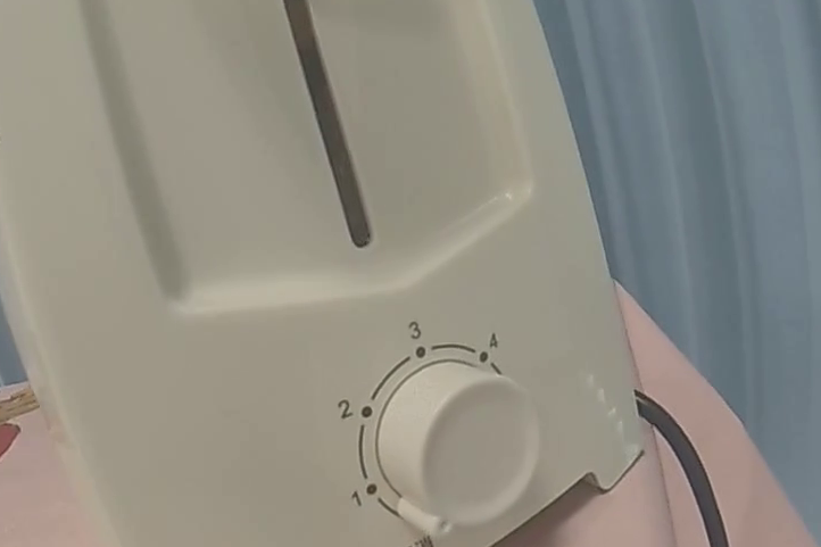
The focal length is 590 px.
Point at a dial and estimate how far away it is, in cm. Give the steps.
Position in the image: (456, 450)
Edges: (431, 360), (485, 524)
Span in the image = √((485 - 431)² + (524 - 360)²) = 173 px
Actual span ≈ 3.2 cm
Depth = focal length × actual span / span in the image = 590 × 3.2 / 173 = 10.9 cm
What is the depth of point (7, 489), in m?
0.26
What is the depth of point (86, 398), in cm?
8.6
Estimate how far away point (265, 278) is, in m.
0.10
